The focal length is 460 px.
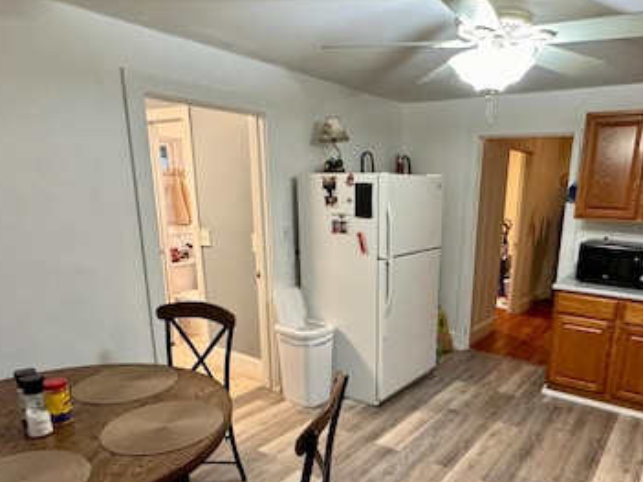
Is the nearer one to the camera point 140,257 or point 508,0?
point 508,0

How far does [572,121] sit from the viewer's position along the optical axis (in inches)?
140

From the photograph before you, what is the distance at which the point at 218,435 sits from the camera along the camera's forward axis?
1530mm

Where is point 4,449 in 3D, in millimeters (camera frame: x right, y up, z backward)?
(-939, -644, -1491)

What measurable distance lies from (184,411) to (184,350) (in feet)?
9.40

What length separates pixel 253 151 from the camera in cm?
347

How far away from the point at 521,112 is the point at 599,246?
133cm

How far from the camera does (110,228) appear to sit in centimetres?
268

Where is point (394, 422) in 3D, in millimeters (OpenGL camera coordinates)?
(512, -1259, -3022)

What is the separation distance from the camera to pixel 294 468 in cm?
254

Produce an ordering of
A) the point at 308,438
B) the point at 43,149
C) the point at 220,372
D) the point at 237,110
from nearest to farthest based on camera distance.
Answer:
the point at 308,438
the point at 43,149
the point at 237,110
the point at 220,372

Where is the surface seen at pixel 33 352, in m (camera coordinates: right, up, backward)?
(-1.34, -0.56, -2.41)

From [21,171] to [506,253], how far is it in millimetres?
5004

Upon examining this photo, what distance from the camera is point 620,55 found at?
2.60 metres

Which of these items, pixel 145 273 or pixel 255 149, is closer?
pixel 145 273

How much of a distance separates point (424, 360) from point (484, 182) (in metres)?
1.79

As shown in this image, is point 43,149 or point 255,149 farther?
point 255,149

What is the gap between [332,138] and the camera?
3.68 m

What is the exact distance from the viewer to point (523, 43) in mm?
1830

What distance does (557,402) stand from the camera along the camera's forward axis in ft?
10.4

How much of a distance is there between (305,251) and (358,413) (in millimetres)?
1260

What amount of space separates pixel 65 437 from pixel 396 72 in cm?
282

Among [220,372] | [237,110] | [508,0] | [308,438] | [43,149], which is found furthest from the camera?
[220,372]
